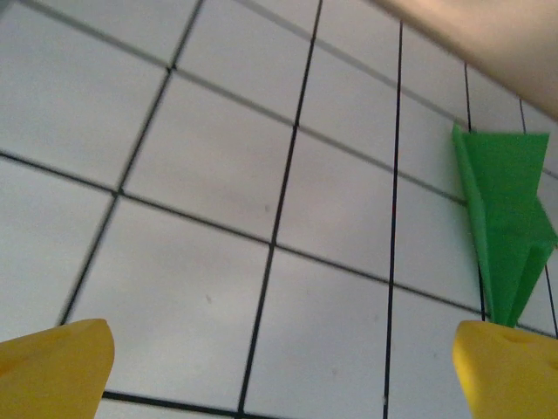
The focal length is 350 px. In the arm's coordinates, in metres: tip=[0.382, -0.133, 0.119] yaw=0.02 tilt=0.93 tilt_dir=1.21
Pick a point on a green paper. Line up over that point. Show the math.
Green paper: pixel (500, 165)
Where the gripper would land: (188, 342)
Gap right in the image ≈ 0.275 m
Gap up in the image ≈ 0.161 m
Image right, in the arm's axes = (cos(yaw), sin(yaw)) = (cos(0.02), sin(0.02)) = (1.000, 0.020)
Image up, in the arm's axes = (-sin(yaw), cos(yaw)) = (-0.020, 1.000)
Move = gap right × image right + gap up × image up = 0.275 × (1.000, 0.020) + 0.161 × (-0.020, 1.000) = (0.272, 0.167) m
Goal = tip + move = (0.382, -0.133) + (0.272, 0.167) = (0.654, 0.034) m
Distance to move = √(0.272² + 0.167²) = 0.319 m
Lined up before the move (within 0.02 m)? 0.319 ≥ 0.02, so no
